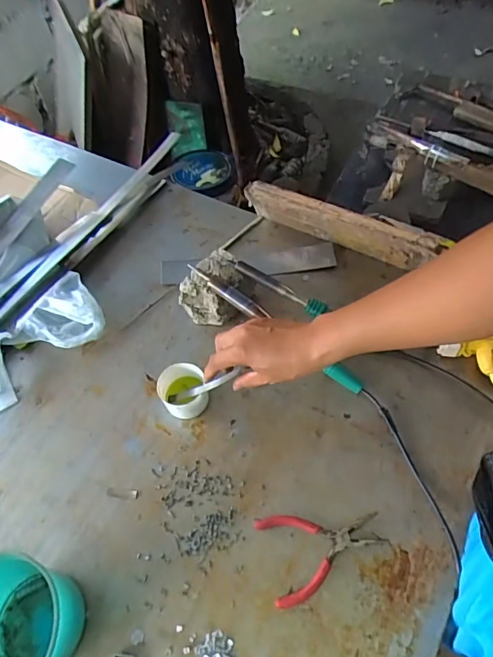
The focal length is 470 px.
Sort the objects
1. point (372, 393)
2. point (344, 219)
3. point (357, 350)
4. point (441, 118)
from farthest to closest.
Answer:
1. point (441, 118)
2. point (344, 219)
3. point (372, 393)
4. point (357, 350)

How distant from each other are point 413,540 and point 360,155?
0.914 metres

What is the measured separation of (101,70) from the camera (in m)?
1.505

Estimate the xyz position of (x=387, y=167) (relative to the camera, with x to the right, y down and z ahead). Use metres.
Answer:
(0.350, -0.400, 1.156)

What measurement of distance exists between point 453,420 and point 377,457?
0.120 meters

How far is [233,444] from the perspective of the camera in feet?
2.119

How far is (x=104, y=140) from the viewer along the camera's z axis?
164.7cm

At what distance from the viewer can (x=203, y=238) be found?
84.0 centimetres

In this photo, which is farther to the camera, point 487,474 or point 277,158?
point 277,158

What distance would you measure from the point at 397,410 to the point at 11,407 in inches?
22.21

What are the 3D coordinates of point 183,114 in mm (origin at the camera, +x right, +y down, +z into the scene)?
(-210, -715, 1556)

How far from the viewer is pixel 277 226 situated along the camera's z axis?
2.808ft

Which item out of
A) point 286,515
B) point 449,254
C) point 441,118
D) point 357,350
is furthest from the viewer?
point 441,118

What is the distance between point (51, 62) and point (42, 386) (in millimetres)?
1586

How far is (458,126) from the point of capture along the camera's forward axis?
121.2 centimetres

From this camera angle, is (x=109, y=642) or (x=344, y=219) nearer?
(x=109, y=642)

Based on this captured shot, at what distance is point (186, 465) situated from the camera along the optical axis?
63.6 centimetres

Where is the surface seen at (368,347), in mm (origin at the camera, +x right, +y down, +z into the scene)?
(129, 20, 494)

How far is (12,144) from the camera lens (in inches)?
39.87

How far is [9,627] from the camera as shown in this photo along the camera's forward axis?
1.811 ft

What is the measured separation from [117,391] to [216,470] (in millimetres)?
195

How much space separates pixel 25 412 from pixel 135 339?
19.2 centimetres

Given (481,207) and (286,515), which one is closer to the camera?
(286,515)
